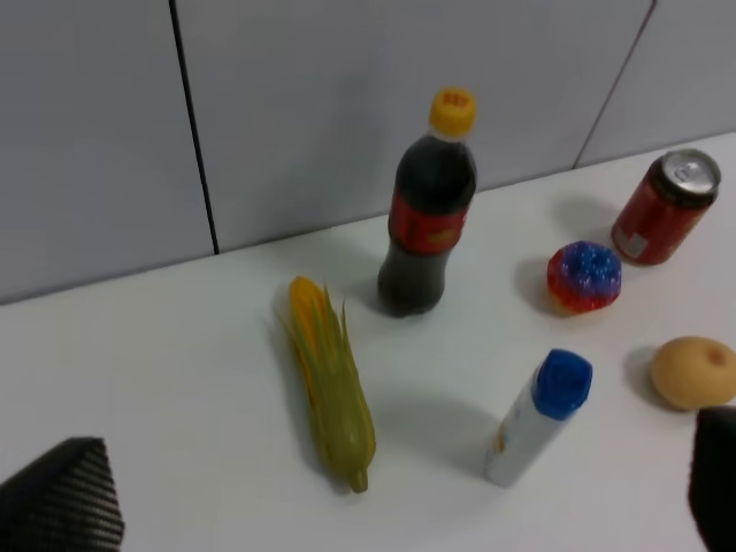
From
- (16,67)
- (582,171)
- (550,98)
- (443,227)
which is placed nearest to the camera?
(16,67)

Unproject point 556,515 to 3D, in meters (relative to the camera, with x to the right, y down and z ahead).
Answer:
(0.149, 0.193, 0.556)

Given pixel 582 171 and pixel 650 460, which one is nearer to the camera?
pixel 650 460

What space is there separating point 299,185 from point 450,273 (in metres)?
0.170

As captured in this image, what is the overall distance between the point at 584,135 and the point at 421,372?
321 mm

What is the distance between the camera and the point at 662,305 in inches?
27.24

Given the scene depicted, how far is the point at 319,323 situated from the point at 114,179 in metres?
0.202

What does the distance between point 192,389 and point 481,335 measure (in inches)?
10.28

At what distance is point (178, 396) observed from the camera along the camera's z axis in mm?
581

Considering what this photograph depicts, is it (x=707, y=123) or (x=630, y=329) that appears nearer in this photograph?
(x=630, y=329)

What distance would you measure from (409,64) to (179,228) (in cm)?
24.9

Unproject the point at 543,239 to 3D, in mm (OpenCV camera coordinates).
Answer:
(182, -33, 725)

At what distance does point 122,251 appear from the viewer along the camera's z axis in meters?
0.632

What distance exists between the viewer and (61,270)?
2.060 feet

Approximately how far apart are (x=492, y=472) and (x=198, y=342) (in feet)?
0.890

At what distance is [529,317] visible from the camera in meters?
0.663

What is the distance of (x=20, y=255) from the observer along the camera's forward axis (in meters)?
0.598

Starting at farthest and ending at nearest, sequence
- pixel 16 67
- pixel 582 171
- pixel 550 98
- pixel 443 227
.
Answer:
pixel 582 171 → pixel 550 98 → pixel 443 227 → pixel 16 67

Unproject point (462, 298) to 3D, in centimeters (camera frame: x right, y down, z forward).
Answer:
(9.2, 2.6, 66.8)

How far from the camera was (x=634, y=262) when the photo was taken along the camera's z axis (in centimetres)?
71.7

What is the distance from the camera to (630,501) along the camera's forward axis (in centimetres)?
56.9

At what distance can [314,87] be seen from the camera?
552 mm
